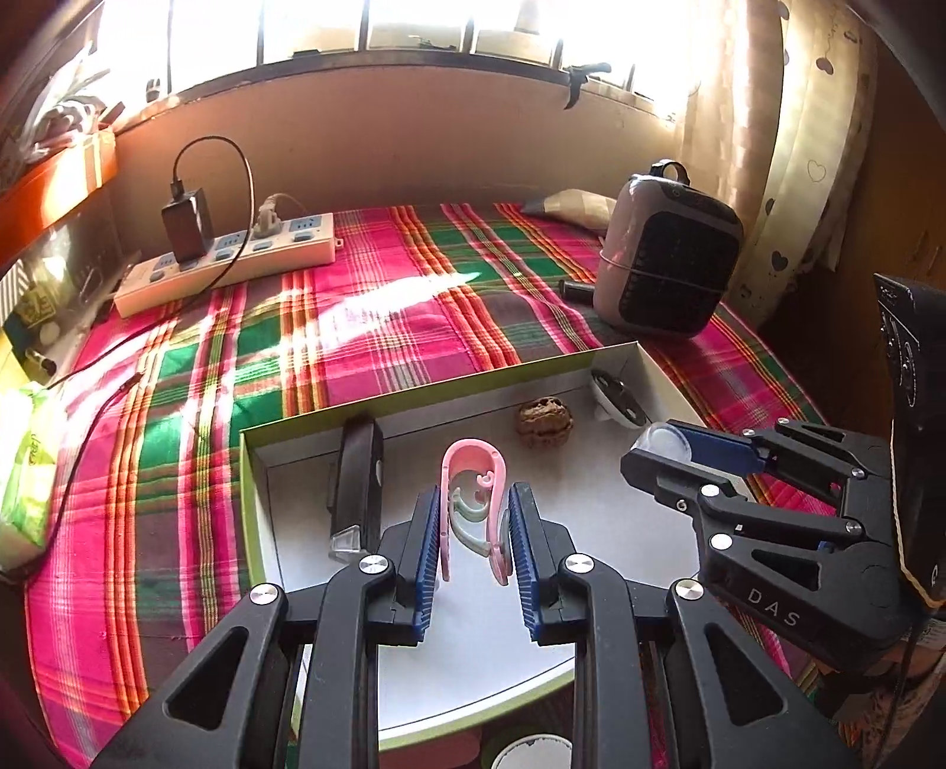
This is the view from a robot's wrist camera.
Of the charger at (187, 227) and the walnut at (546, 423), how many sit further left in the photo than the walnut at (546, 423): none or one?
One.
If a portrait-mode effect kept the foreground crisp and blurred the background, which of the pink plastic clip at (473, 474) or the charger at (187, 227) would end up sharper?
The pink plastic clip.
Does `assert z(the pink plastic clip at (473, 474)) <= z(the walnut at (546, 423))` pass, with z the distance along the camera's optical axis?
Yes.
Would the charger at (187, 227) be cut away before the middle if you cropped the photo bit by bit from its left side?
Yes.
